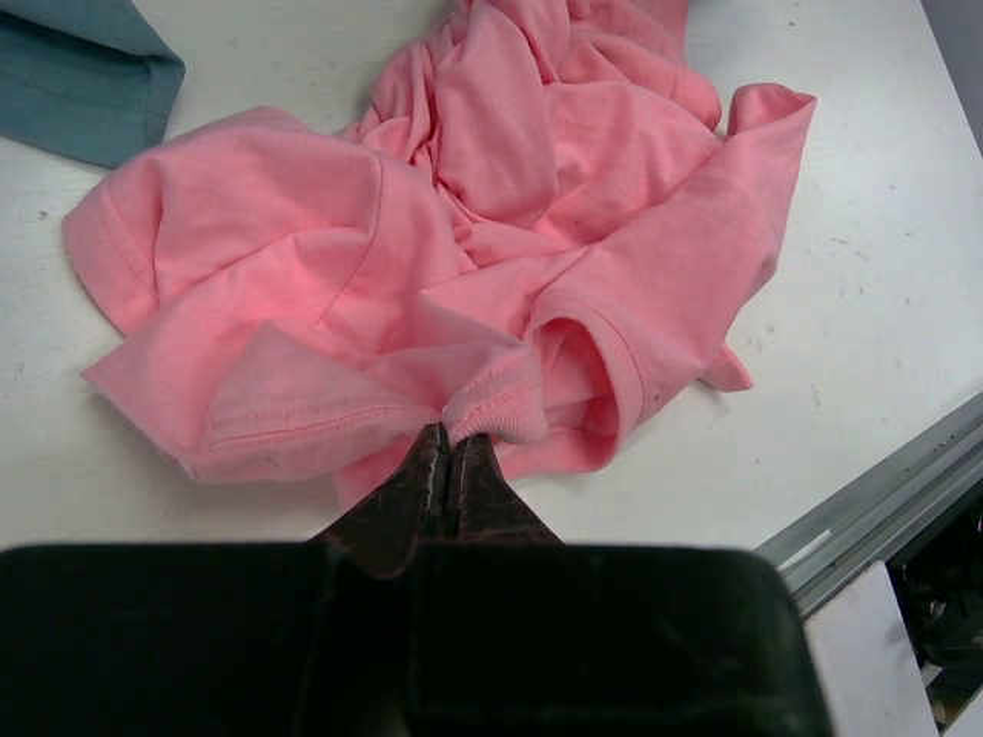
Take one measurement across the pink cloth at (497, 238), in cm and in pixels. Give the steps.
True size ≈ 30.6 cm
Edge pixels: (90, 289), (788, 202)
Size in the image = √((788 − 90)² + (289 − 202)²) = 703 px
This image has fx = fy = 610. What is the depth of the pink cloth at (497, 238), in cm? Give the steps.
Distance = focal length × true size ÷ size in the image = 610 × 30.6 ÷ 703 = 26.6 cm
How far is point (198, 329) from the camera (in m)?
0.201
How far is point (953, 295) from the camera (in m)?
0.454
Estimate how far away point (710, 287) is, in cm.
26.6
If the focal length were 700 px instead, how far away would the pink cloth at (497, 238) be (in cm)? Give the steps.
Distance = focal length × true size ÷ size in the image = 700 × 30.6 ÷ 703 = 30.5 cm
